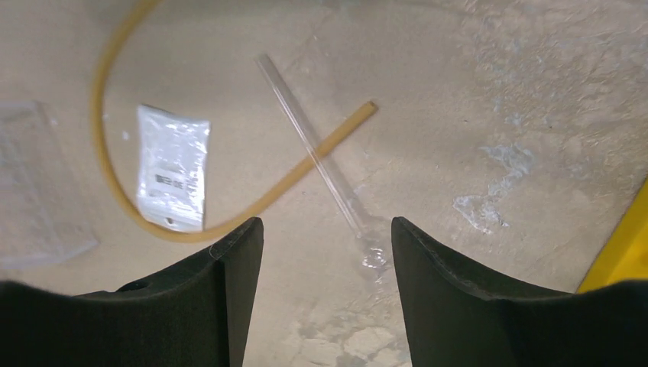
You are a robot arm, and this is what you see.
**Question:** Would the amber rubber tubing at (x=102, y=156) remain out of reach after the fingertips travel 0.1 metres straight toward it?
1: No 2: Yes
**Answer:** 2

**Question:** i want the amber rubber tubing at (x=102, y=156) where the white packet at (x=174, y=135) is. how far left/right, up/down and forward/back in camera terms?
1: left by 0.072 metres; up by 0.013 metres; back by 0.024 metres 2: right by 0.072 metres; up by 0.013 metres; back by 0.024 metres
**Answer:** 2

